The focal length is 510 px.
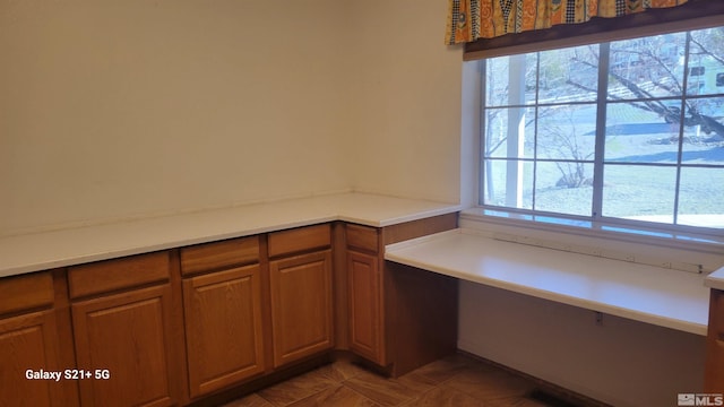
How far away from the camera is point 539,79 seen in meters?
2.75

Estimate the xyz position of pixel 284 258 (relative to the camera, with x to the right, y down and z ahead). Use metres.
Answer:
(-0.40, 0.29, 2.66)

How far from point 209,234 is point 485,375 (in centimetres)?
168

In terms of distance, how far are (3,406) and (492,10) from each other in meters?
2.75

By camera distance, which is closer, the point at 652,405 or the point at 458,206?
the point at 652,405

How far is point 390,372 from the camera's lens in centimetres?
283

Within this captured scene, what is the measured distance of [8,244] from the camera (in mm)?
2229

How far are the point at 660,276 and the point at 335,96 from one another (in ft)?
7.46

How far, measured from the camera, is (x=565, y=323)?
2.61 metres

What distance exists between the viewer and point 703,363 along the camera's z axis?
2.17 meters

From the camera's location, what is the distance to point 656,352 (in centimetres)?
229

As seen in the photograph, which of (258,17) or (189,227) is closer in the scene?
(189,227)

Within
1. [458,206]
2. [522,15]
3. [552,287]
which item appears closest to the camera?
[552,287]

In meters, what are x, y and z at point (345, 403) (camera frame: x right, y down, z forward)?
(-0.08, 1.01, 2.60)

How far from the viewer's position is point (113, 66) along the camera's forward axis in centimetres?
258

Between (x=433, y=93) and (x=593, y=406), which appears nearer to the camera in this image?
(x=593, y=406)

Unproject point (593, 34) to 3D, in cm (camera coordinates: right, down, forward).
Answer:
(104, -76, 230)

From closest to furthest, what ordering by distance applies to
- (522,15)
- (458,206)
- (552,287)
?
(552,287) → (522,15) → (458,206)

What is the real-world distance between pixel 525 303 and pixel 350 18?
220 centimetres

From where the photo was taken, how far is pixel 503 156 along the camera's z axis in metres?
2.95

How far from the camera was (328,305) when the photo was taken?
9.50ft

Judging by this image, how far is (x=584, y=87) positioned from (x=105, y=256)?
2.34 m

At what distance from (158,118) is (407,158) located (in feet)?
4.90
